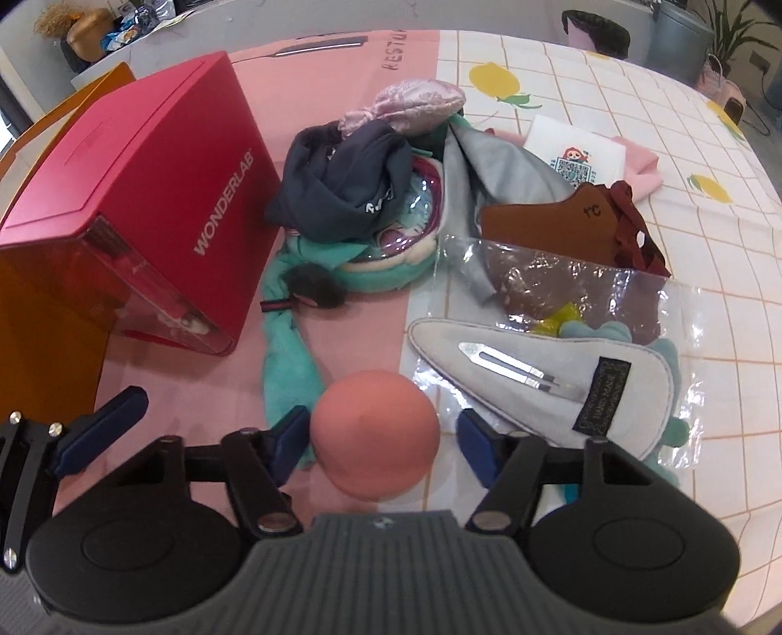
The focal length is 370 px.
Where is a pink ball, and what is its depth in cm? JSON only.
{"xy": [373, 428], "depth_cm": 11.0}
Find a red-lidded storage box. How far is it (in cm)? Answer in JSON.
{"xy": [140, 221], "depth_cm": 10.6}
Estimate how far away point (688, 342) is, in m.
0.159
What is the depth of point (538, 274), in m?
0.164
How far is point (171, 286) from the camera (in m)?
0.132
